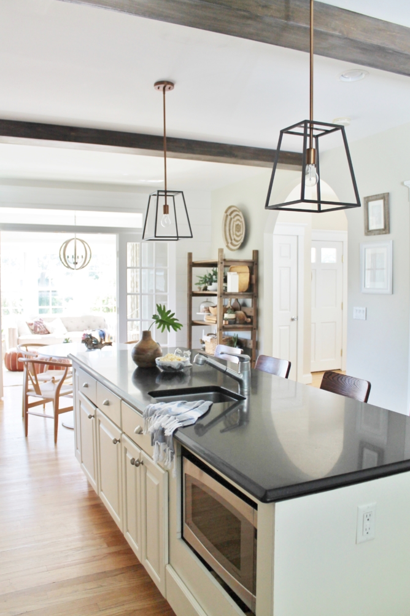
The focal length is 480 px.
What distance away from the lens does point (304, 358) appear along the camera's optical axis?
631 cm

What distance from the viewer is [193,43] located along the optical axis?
234cm

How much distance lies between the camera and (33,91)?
2.95m

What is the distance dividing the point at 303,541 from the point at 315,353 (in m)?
6.15

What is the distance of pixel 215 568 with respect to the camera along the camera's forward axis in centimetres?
152

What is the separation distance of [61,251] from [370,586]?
8186mm

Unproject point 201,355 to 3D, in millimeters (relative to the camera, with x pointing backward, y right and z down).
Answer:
(-2571, -18, 256)

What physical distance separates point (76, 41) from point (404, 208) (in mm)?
2541

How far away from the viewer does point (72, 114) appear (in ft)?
11.2

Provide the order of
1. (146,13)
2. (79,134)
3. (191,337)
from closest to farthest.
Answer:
1. (146,13)
2. (79,134)
3. (191,337)

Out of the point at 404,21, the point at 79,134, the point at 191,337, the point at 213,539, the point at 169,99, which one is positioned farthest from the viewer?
the point at 191,337

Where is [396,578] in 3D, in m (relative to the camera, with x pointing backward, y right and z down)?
(-1.45, 0.58, 0.82)

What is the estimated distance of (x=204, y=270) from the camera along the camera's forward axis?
21.2ft

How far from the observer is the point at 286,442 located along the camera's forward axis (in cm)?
154

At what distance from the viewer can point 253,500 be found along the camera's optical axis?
1298 millimetres

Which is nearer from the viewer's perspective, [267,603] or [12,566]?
[267,603]

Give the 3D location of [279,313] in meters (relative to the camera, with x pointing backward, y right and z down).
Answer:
(-6.05, 0.95, 0.07)

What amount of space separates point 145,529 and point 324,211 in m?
1.52

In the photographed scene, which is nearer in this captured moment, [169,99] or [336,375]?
[336,375]

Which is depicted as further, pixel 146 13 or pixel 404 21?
pixel 404 21

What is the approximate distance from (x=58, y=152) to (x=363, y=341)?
326 cm

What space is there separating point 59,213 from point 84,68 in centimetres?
585

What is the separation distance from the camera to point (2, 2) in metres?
1.98
